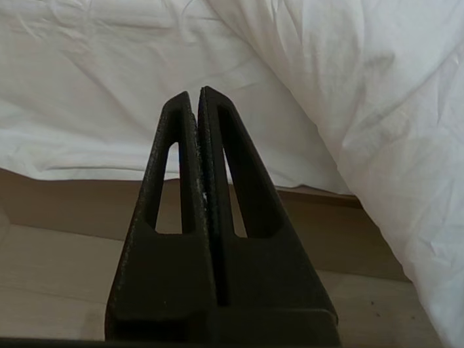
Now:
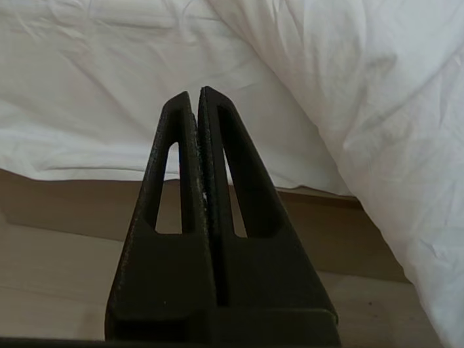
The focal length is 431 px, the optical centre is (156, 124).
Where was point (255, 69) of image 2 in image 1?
[254, 68]
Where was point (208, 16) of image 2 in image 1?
[208, 16]
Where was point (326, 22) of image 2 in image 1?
[324, 21]
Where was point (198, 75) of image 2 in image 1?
[198, 75]
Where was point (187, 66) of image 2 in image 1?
[187, 66]
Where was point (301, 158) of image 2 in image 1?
[301, 157]
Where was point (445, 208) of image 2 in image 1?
[443, 205]
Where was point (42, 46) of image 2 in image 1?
[43, 47]
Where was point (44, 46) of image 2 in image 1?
[46, 47]
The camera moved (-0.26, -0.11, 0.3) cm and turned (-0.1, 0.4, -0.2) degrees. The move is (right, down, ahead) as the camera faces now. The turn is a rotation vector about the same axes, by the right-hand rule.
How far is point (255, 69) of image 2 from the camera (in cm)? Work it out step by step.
Match in image 1: (254, 68)
Lens distortion: small
Corrected for the turn = (254, 68) rotated by (0.1, -0.4, 0.2) degrees = (251, 68)
Shift in x = 251 - 255 = -4 px, too small to triangulate
Depth by eye: about 46.7 cm
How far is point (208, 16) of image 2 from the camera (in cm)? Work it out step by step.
Match in image 1: (208, 16)
Lens distortion: small
Corrected for the turn = (208, 16) rotated by (0.1, -0.4, 0.2) degrees = (205, 15)
Shift in x = 205 - 208 = -3 px, too small to triangulate
Depth by eye: about 45.1 cm
